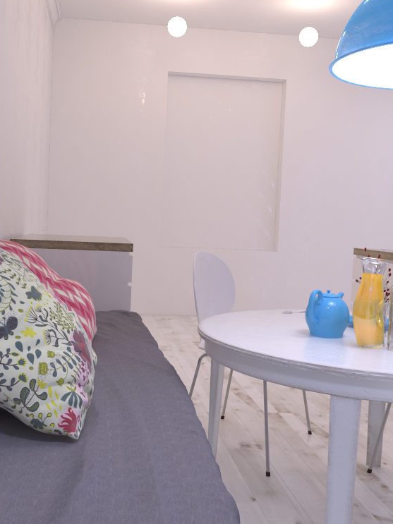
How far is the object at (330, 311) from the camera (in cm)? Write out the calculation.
Opposite edges: (328, 290), (328, 338)
Physical span ~ 15.2 cm
Span in the image = 338 - 290 = 48 px
Focal length ~ 630 px
Depth = focal length * physical span / span in the image = 630 * 15.2 / 48 = 199.5 cm
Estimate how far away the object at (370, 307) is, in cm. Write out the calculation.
Opposite edges: (371, 257), (367, 347)
Physical span ~ 26.7 cm
Span in the image = sqrt((371 - 367)**2 + (347 - 257)**2) = 90 px
Depth = focal length * physical span / span in the image = 630 * 26.7 / 90 = 186.9 cm
